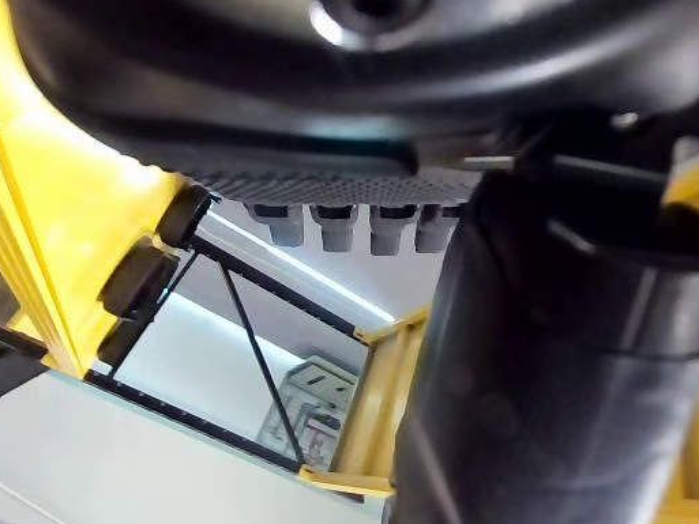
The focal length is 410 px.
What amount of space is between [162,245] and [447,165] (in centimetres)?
81.6

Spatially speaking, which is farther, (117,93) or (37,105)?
(37,105)

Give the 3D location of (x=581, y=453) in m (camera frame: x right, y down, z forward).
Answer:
(0.029, 0.024, 0.049)

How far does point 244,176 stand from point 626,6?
0.058m

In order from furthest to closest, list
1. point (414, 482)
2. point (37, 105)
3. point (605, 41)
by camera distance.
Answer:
point (37, 105) > point (414, 482) > point (605, 41)

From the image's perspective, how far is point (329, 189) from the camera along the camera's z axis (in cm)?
8.6

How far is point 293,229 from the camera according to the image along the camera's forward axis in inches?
5.29

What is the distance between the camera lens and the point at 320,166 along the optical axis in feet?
0.223

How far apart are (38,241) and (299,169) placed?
38.2 centimetres

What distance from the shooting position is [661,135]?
0.050 m

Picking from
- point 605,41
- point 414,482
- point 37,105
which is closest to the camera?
point 605,41

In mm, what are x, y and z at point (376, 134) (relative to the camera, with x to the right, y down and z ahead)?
(4, -17, 56)

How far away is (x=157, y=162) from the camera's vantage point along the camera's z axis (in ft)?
0.223

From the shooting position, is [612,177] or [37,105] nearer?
[612,177]

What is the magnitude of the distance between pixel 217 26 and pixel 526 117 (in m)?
0.038

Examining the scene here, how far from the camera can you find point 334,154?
0.204 ft

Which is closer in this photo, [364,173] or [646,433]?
[646,433]

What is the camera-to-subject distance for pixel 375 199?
3.52 inches

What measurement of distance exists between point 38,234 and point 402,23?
399mm

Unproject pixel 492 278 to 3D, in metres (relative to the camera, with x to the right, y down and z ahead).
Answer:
(0.018, 0.002, 0.052)

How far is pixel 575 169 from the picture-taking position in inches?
2.00

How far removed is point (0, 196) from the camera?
271 mm

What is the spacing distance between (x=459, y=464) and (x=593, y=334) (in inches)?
1.07
